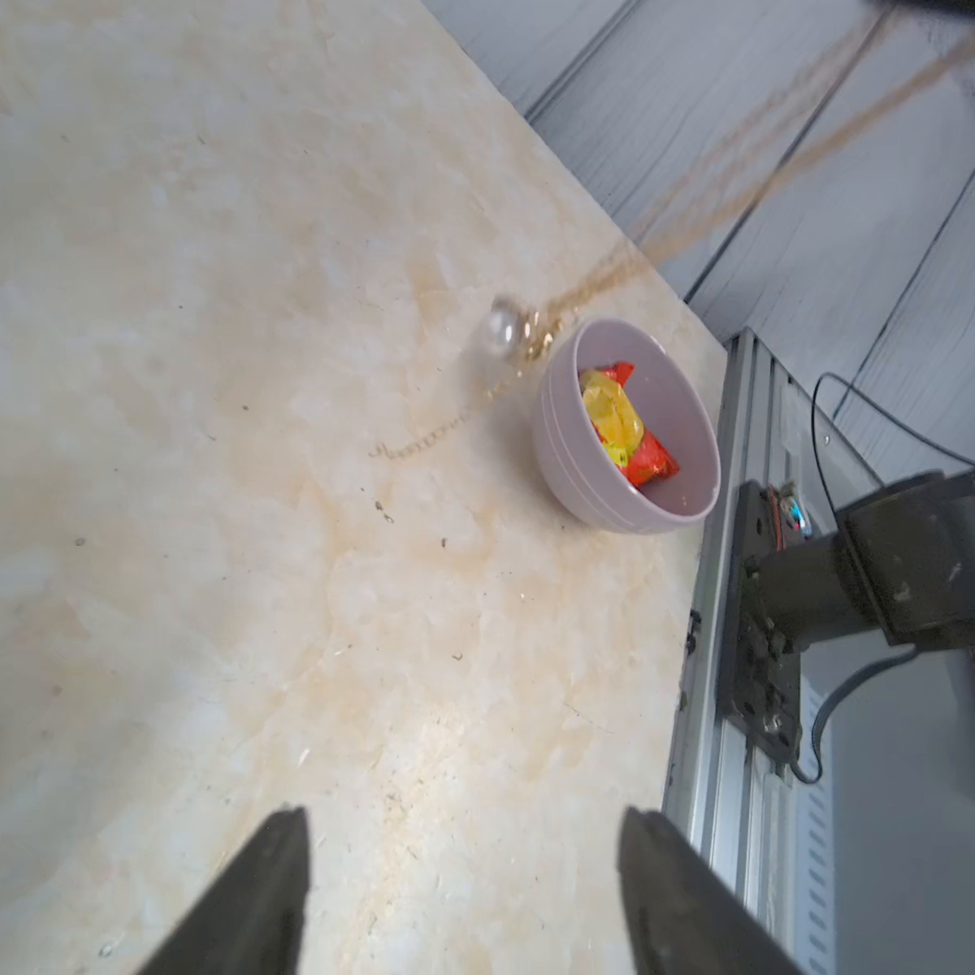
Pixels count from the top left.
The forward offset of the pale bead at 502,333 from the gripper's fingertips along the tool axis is 291mm.
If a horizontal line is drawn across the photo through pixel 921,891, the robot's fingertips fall above it.
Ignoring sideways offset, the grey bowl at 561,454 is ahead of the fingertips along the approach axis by 193mm.
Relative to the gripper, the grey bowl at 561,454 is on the right.
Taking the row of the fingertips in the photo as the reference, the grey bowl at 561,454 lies above it.
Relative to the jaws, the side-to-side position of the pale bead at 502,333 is 35mm to the right.
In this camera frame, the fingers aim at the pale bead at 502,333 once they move up.
